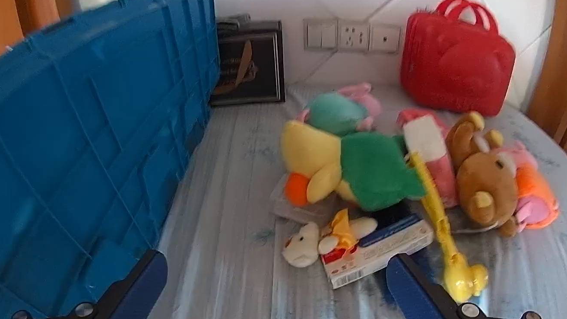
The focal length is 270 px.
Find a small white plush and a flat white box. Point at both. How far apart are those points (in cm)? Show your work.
Small white plush: at (303, 250), depth ≈ 29.6 cm
Flat white box: at (378, 252), depth ≈ 27.8 cm
Offset across the image ≈ 8.5 cm
Depth offset = 29.6 − 27.8 = 1.8 cm
Distance = √(offset across the image² + depth offset²) = √(8.5² + 1.8²) = 8.7 cm
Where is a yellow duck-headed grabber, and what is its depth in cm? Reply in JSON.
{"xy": [448, 231], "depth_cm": 24.9}
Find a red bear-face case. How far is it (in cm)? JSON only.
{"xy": [456, 66], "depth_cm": 46.1}
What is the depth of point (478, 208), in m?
0.257
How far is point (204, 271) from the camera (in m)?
0.315
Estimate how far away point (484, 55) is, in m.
0.428
